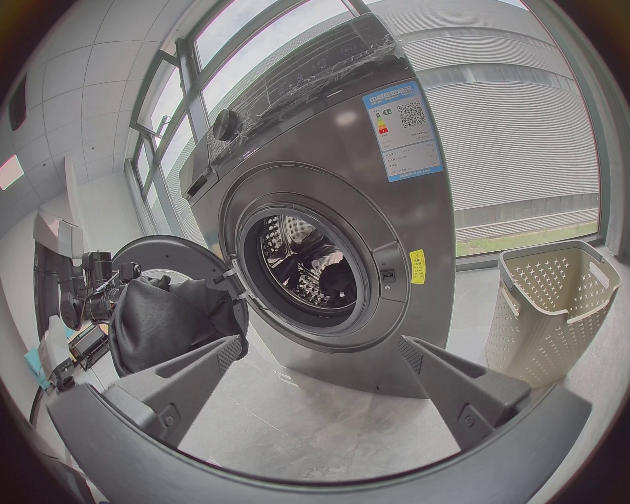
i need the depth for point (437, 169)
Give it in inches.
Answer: 6.1 inches
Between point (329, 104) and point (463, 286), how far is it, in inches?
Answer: 38.0 inches
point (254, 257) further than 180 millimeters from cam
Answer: yes
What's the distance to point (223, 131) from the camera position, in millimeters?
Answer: 237 millimeters
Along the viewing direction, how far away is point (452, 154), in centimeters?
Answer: 59.5 centimeters
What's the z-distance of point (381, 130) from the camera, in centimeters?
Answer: 16.3 centimeters
